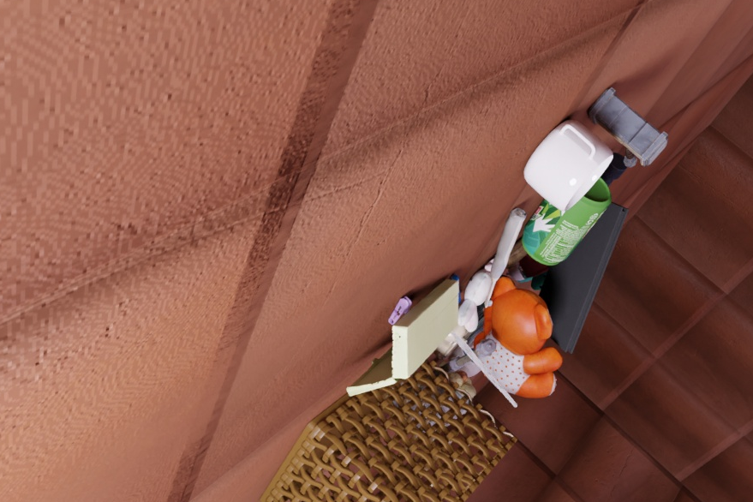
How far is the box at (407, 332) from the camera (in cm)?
97.4
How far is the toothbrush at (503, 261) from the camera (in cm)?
111.4
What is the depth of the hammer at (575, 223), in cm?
134.5
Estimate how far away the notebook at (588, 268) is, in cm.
123.5
